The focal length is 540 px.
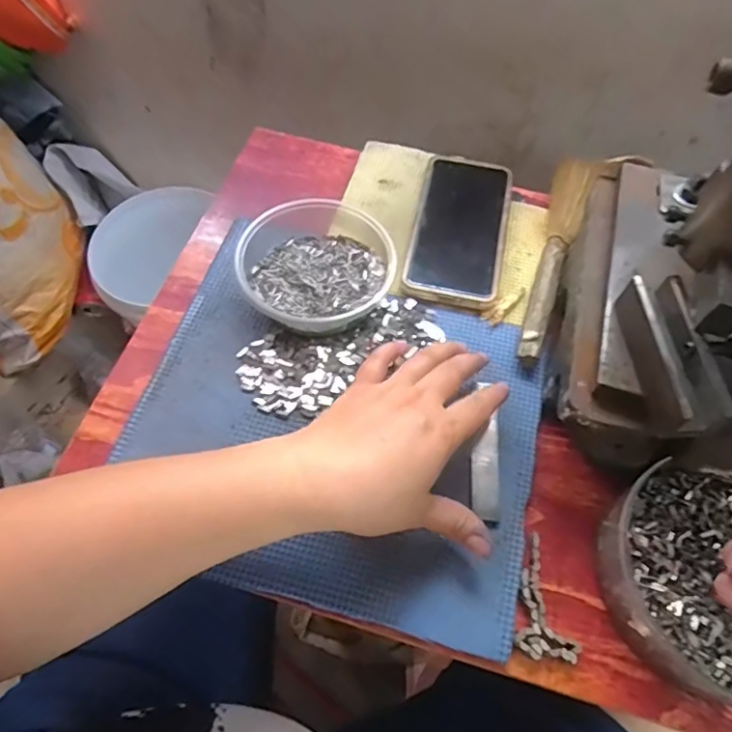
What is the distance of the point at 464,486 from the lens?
352mm

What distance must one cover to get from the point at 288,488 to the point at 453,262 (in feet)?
0.828

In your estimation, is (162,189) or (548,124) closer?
(548,124)

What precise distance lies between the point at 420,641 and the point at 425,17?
593 mm

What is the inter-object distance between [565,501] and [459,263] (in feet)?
0.657

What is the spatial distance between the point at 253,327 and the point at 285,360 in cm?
4.4

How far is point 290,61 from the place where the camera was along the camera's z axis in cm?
71.0

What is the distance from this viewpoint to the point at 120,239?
1.032 metres

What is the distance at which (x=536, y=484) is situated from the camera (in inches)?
14.55

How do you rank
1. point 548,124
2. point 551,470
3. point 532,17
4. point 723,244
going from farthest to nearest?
point 548,124 > point 532,17 > point 551,470 > point 723,244

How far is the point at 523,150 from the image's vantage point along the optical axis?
64.5 centimetres

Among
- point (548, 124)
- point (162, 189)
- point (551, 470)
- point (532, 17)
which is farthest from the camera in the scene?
point (162, 189)

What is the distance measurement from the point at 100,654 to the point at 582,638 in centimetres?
36.9

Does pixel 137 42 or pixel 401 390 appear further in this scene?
pixel 137 42

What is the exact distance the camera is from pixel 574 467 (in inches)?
15.00

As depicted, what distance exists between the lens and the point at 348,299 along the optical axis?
39.6cm

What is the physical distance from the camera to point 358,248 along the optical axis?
426 mm

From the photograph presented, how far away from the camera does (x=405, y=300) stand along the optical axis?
0.432m

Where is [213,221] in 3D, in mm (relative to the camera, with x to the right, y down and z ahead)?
(-137, -130, 488)

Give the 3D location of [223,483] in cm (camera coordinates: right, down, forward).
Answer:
(-6.9, 5.7, 26.4)

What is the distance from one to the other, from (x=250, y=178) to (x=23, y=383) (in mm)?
723

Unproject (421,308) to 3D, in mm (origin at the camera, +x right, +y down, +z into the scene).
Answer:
(44, -45, 429)
